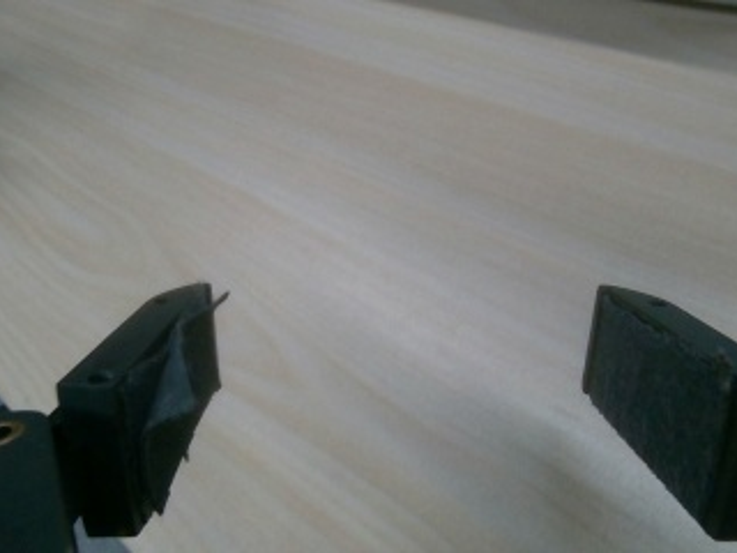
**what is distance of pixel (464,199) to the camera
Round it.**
The estimated depth of pixel (464,199) from the camera is 18 centimeters.

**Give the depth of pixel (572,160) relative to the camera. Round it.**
The depth of pixel (572,160) is 17 centimeters.

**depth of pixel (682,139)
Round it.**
The z-distance from the camera to pixel (682,139) is 17 centimeters.

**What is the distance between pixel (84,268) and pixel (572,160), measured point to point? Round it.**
A string stretched from pixel (84,268) to pixel (572,160) would measure 19 centimeters.

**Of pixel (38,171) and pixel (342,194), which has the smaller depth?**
Depth-wise, of pixel (38,171) and pixel (342,194), the nearer is pixel (342,194).

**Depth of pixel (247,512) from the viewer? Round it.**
In this image, the depth of pixel (247,512) is roughly 14 centimeters.

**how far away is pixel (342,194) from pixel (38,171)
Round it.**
Pixel (342,194) lies at a distance from pixel (38,171) of about 16 centimeters.

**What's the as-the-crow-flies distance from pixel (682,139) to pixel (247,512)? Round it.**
The distance from pixel (682,139) to pixel (247,512) is 18 centimeters.

